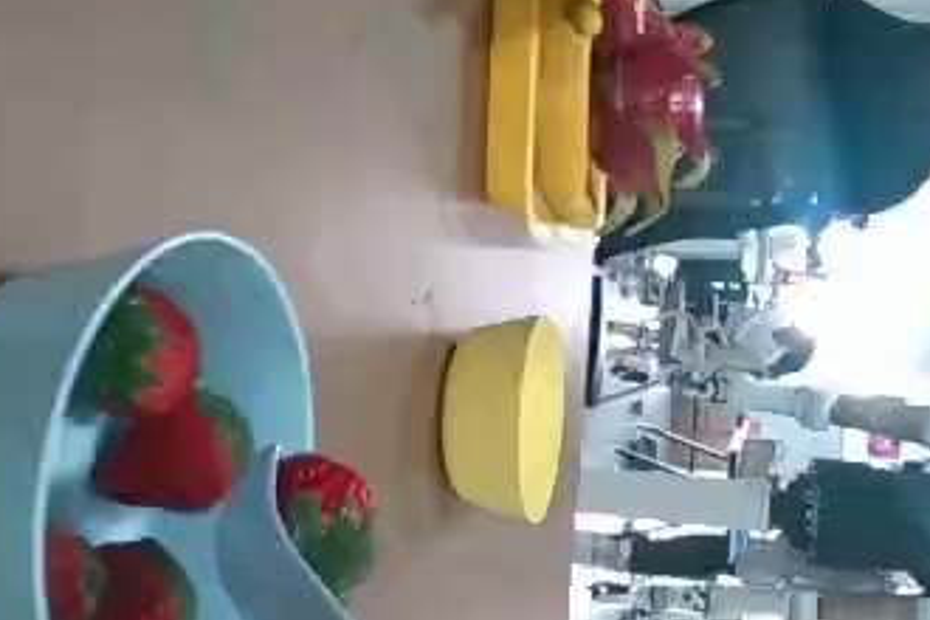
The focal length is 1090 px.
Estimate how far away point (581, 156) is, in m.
0.703
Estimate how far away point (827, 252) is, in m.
6.340
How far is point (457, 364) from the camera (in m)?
0.587
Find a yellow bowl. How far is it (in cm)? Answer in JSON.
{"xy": [503, 381], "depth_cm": 56.6}
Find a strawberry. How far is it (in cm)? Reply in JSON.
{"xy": [178, 457], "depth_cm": 26.0}
